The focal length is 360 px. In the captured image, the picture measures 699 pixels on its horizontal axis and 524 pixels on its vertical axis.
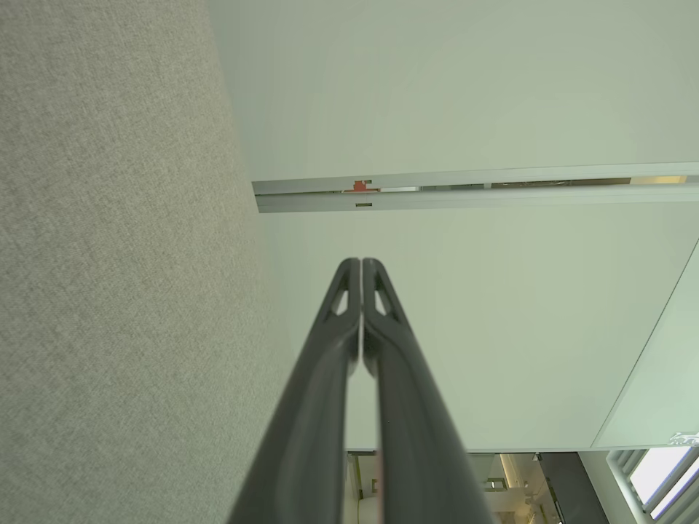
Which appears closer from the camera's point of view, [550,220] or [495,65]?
[495,65]

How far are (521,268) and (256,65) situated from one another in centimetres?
70.2

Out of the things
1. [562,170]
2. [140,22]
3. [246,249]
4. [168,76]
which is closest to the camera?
[140,22]

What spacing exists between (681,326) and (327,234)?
36.49 inches

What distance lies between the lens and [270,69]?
2.017 feet

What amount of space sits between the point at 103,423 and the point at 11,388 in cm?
5.7

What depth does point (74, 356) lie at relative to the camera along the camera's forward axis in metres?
0.17

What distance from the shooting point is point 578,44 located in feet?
1.82

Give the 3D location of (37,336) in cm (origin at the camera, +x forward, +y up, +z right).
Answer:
(15.0, -3.3, -13.6)

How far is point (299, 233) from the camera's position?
0.81 m

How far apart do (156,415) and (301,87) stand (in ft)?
1.90

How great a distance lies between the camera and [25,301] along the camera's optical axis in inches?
5.71

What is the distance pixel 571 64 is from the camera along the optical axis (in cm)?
57.4

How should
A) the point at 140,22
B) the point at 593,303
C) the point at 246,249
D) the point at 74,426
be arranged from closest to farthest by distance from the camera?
the point at 74,426
the point at 140,22
the point at 246,249
the point at 593,303

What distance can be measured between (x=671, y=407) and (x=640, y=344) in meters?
0.33

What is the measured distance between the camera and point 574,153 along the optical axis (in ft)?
2.16

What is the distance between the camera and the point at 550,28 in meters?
0.55

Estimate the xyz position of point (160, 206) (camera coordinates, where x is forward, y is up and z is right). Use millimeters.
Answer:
(232, 37, -125)

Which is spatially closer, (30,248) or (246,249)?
(30,248)

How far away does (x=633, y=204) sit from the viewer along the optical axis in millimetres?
704

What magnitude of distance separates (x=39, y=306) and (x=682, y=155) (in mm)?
946

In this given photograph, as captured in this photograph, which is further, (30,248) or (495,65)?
(495,65)

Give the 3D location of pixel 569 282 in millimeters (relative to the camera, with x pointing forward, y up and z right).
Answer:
(824, -48, 520)
